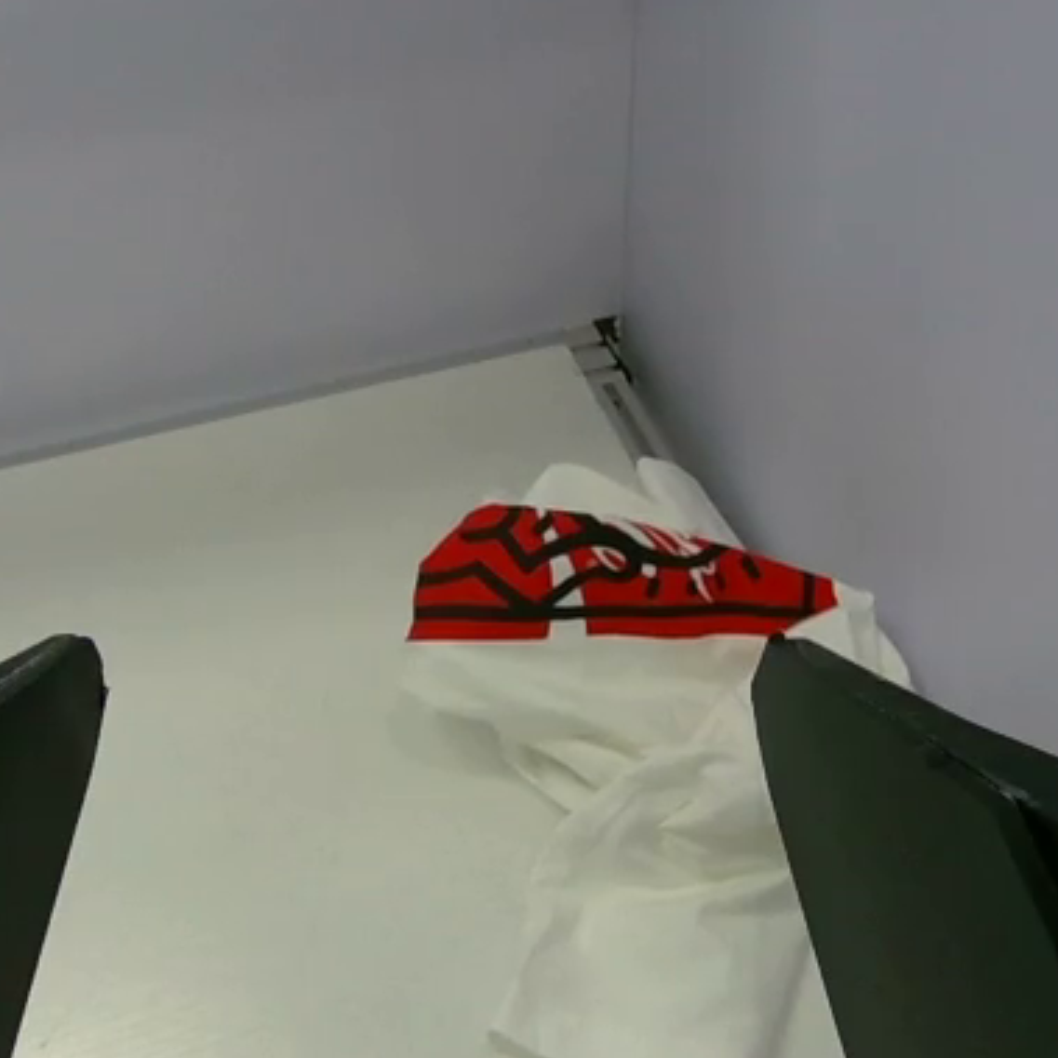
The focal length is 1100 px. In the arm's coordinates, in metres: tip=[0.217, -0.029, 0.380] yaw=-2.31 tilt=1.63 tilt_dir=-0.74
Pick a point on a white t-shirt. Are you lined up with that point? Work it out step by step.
White t-shirt: pixel (654, 763)
Spot straight below the gripper: below the image
Offset right in the image ≈ 0.078 m
Offset up in the image ≈ 0.192 m
Image right, in the arm's axes = (cos(yaw), sin(yaw)) = (cos(-2.31), sin(-2.31)) = (-0.674, -0.739)
Image up, in the arm's axes = (-sin(yaw), cos(yaw)) = (0.739, -0.674)
Move = offset right · image right + offset up · image up = 0.078 · (-0.674, -0.739) + 0.192 · (0.739, -0.674) = (0.089, -0.187) m
New position = tip + move = (0.217, -0.029) + (0.089, -0.187) = (0.306, -0.216) m
Length of the move = √(0.089² + (-0.187)²) = 0.207 m
Lined up (within 0.02 m)? 0.207 ≥ 0.02, so no
